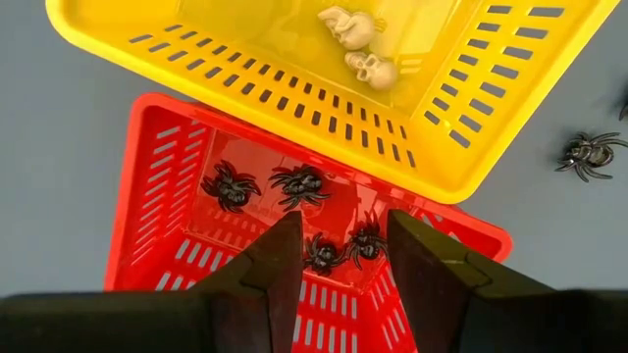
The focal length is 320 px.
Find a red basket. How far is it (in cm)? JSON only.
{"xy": [180, 238], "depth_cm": 19.2}
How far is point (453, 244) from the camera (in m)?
0.078
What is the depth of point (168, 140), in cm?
13.4
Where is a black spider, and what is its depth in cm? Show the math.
Pixel: (324, 260)
Endpoints: (309, 266), (332, 244)
Size in the image = √((332 - 309)² + (266 - 244)²) = 32 px
True size ≈ 2.1 cm
Distance = focal length · true size / size in the image = 320 · 2.1 / 32 = 21.0 cm
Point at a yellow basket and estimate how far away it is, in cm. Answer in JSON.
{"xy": [247, 54], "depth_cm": 14.7}
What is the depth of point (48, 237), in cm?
21.1
